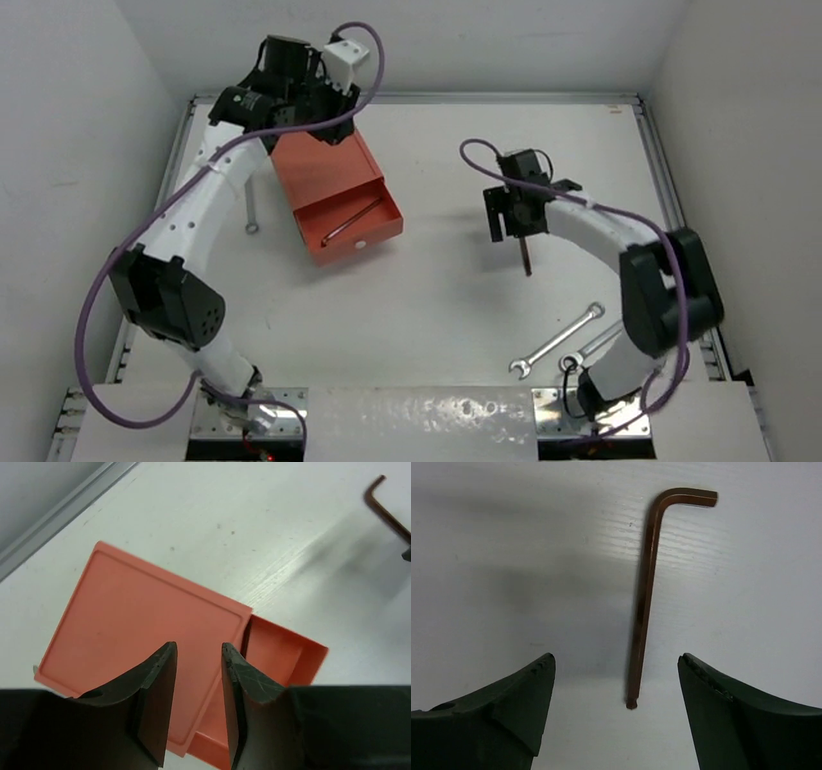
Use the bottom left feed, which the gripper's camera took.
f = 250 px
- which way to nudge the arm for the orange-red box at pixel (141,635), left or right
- Left
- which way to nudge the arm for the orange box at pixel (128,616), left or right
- Left
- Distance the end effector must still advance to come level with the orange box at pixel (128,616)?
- 10.3 cm
